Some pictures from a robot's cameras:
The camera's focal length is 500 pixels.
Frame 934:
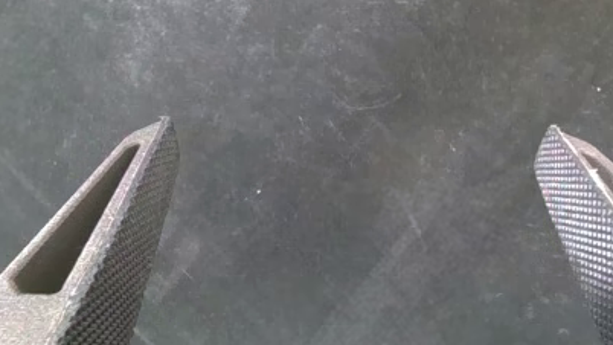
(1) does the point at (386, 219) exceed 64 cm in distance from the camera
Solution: nope
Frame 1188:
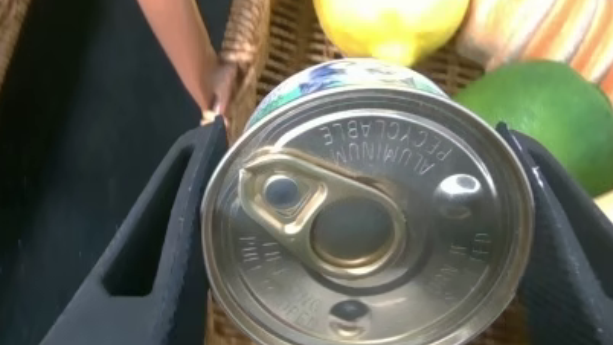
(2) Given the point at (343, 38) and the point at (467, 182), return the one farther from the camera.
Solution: Out of the point at (343, 38) and the point at (467, 182), the one further from the camera is the point at (343, 38).
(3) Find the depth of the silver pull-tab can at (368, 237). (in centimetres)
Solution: Looking through the camera, the silver pull-tab can at (368, 237) is about 10.5 cm away.
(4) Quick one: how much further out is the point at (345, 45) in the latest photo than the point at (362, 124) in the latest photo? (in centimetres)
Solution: From the camera, the point at (345, 45) in the latest photo is more distant than the point at (362, 124) in the latest photo by 9.1 cm.
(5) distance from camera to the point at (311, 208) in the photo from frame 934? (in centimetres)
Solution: From where the picture was taken, the point at (311, 208) in the photo from frame 934 is about 27.1 cm away.
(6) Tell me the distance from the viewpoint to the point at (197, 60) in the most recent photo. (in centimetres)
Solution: Looking through the camera, the point at (197, 60) in the most recent photo is about 13.1 cm away.
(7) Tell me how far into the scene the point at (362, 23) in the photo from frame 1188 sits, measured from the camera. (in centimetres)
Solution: The point at (362, 23) in the photo from frame 1188 sits 17.7 cm from the camera.
